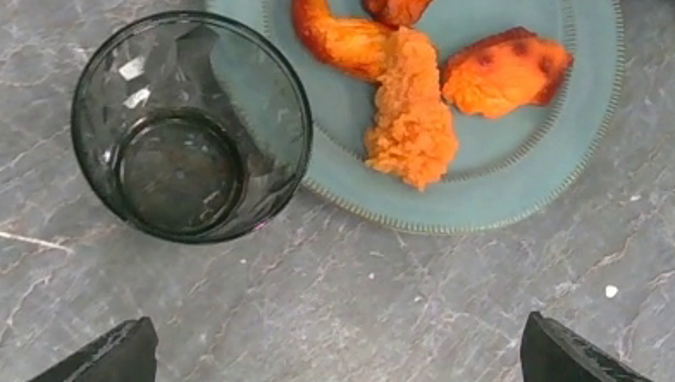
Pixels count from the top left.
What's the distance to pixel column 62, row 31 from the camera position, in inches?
About 13.5 inches

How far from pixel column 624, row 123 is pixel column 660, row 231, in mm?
About 64 millimetres

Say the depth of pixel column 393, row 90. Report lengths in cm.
About 34.1 centimetres

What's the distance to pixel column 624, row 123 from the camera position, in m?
About 0.418 metres

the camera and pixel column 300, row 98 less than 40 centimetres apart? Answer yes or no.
Yes

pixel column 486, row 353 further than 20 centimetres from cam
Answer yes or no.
Yes

